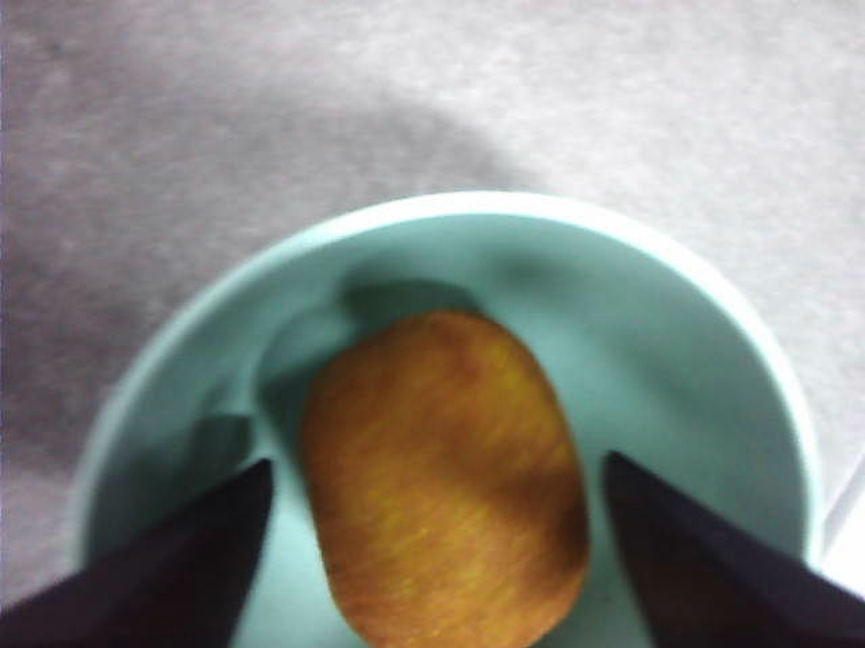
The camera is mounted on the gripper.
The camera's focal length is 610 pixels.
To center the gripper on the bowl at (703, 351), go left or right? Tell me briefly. Easy: right.
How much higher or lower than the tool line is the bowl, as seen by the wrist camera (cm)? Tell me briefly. Target offset 2.8 cm up.
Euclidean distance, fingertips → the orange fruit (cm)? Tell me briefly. Something like 2.1 cm.
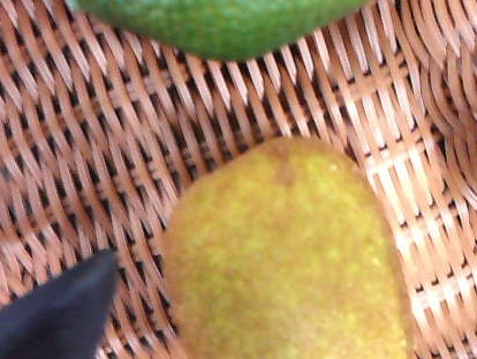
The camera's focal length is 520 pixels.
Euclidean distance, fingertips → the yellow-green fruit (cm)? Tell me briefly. Something like 1.1 cm.
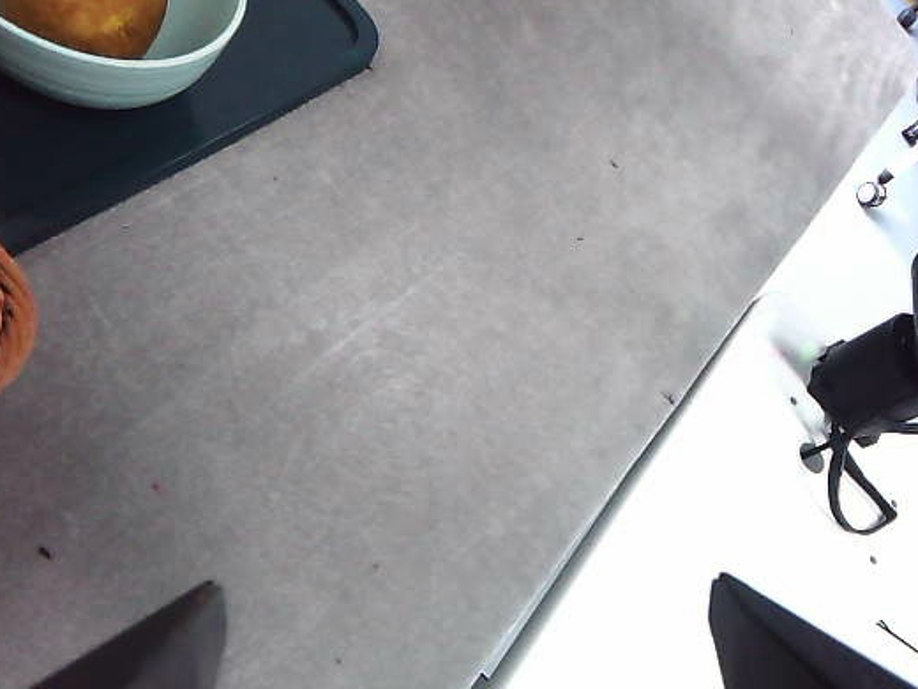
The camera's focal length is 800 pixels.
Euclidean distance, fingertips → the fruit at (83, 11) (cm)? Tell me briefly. Something like 30.2 cm.
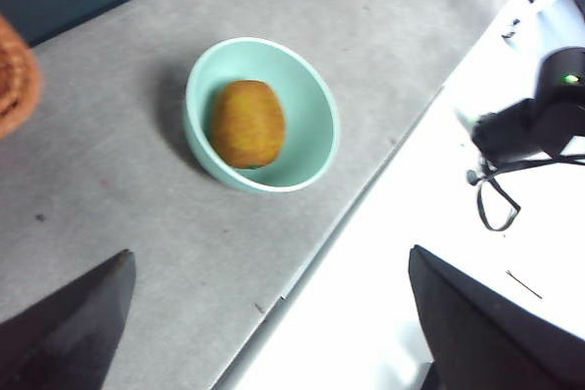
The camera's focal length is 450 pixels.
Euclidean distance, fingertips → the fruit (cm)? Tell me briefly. Something like 21.0 cm.
